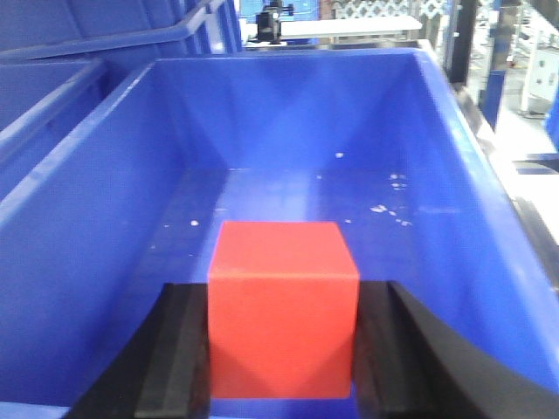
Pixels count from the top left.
Q1. If I'm looking through this camera, how far away is the spot at (491, 288) (cm)? Use a full sentence.
A1. From the lens, the spot at (491, 288) is about 27.2 cm away.

Q2. Judging by depth only, is the spot at (13, 288) nearer to the viewer than the spot at (177, 51)? Reply YES or NO.
A2. YES

Q3. How far away does the spot at (243, 249) sit from the point where this was shot (cm)? Use a full sentence.
A3. The distance between the lens and the spot at (243, 249) is 11.2 cm.

Q4. What is the distance between the camera and the spot at (259, 190) (cm)? Use a full sentence.
A4. From the look of it, the spot at (259, 190) is 60.0 cm from the camera.

Q5. whats closer to the camera the spot at (441, 202) or the spot at (260, 144)
Use a full sentence.
A5. Weighing the spot at (441, 202) against the spot at (260, 144) for camera distance, the nearer is the spot at (441, 202).

